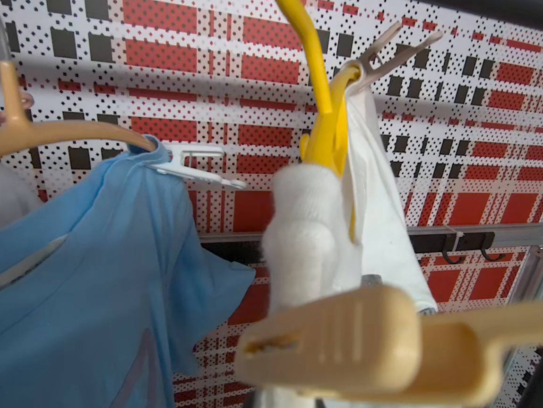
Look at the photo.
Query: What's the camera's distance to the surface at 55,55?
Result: 315 mm
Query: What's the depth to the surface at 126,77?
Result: 336 mm
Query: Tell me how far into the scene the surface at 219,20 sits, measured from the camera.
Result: 341 mm
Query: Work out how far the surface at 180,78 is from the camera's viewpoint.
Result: 349 mm
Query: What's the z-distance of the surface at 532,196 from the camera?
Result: 556 mm
